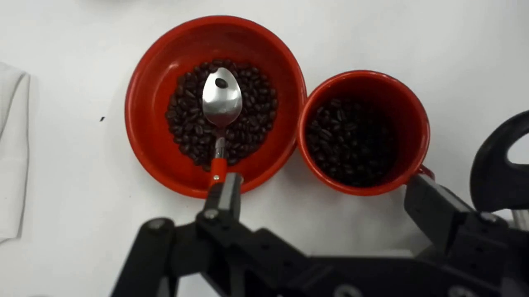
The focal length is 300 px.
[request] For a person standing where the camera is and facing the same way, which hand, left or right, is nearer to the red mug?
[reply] right
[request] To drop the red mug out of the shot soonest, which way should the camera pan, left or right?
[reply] left
